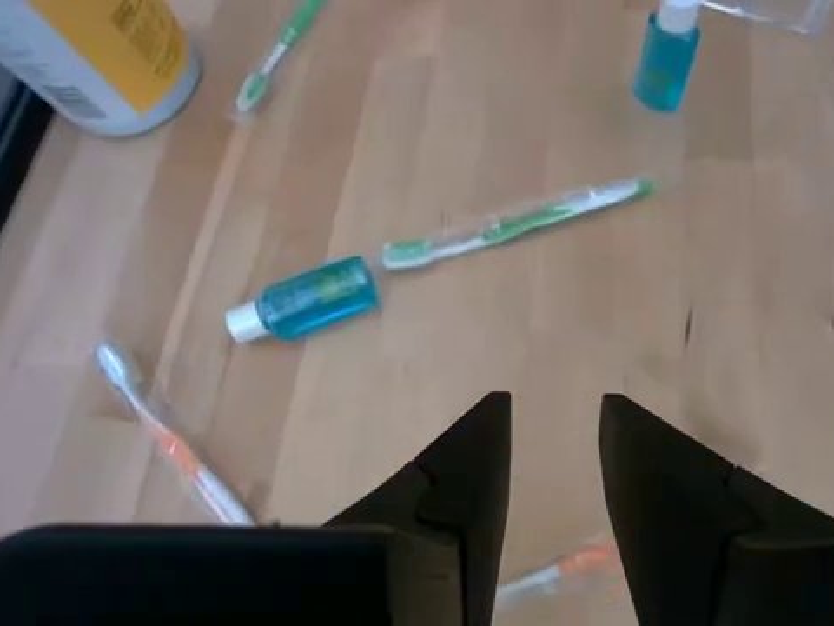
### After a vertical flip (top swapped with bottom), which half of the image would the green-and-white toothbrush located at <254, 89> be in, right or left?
Left

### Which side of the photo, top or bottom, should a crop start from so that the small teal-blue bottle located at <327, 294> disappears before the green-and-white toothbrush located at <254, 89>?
Bottom

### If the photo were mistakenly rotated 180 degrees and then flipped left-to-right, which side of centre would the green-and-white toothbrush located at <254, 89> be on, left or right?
Left

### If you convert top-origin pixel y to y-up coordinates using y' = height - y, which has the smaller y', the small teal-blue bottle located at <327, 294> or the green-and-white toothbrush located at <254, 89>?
The small teal-blue bottle

